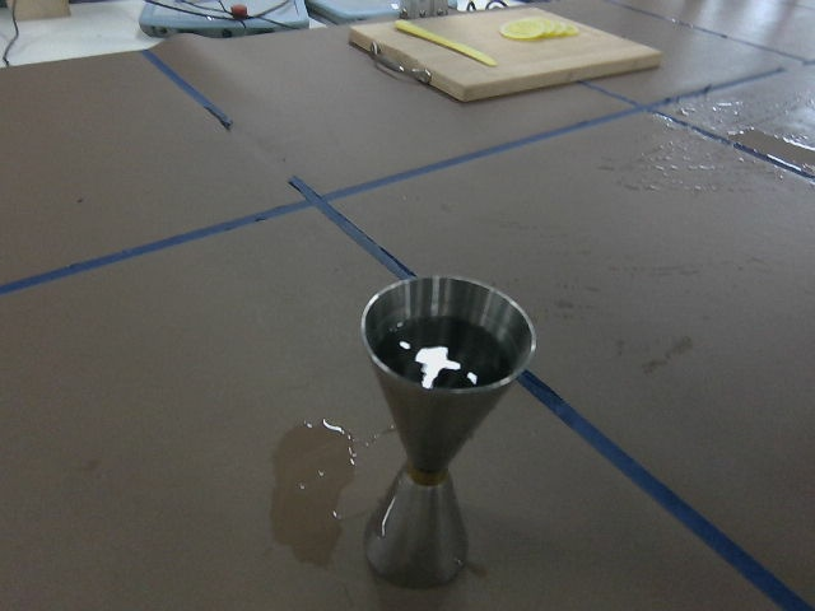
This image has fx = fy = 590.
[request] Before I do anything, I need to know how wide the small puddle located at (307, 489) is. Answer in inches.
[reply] 1.1 in.
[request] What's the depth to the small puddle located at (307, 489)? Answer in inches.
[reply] 10.1 in.
